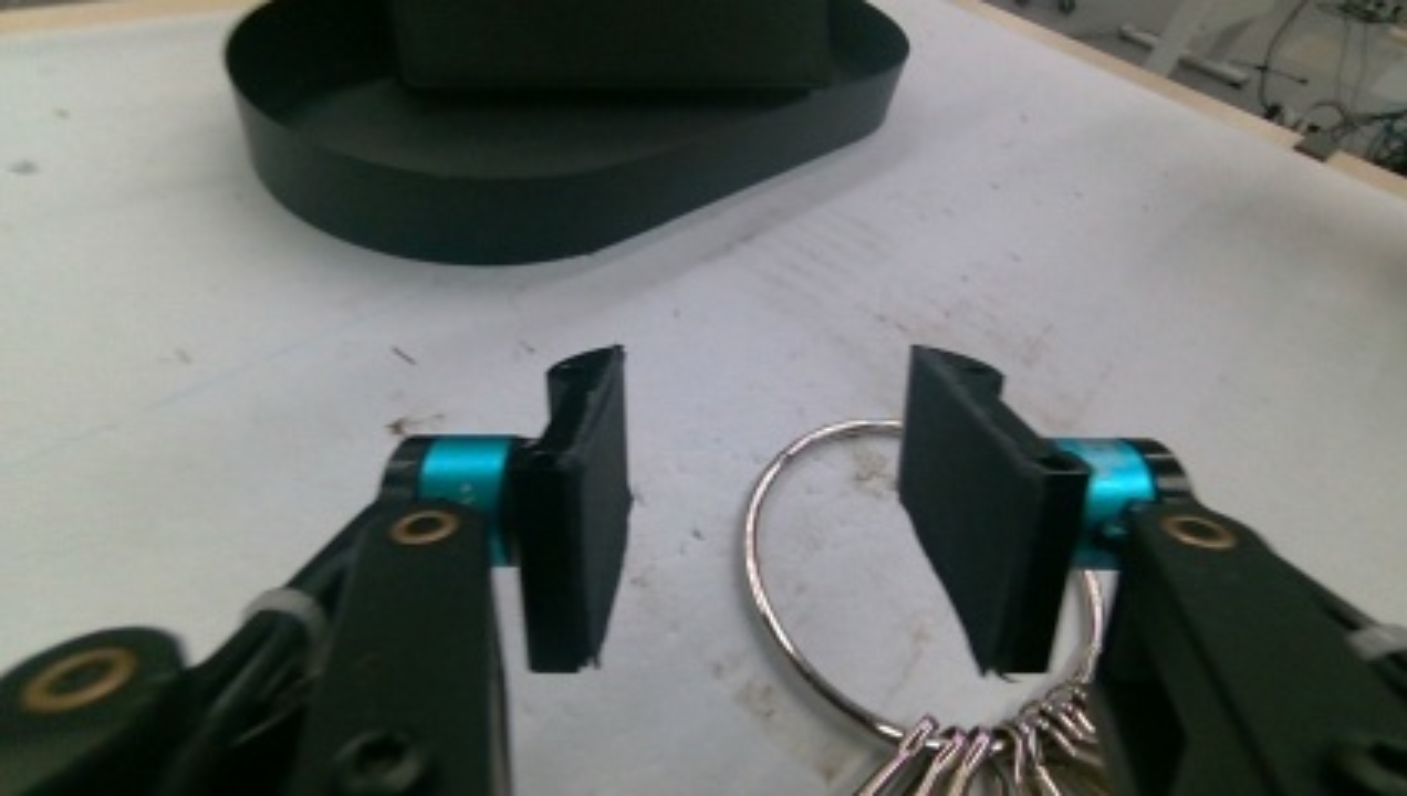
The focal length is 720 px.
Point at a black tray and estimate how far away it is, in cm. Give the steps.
Location: (529, 147)
Opposite edges: (247, 132), (867, 132)
Size in pixels = 867 − 247 = 620 px
True size ≈ 23.5 cm
Distance = focal length × true size / size in pixels = 720 × 23.5 / 620 = 27.3 cm
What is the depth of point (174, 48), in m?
0.276
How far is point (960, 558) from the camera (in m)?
0.093
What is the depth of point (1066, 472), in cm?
7.6
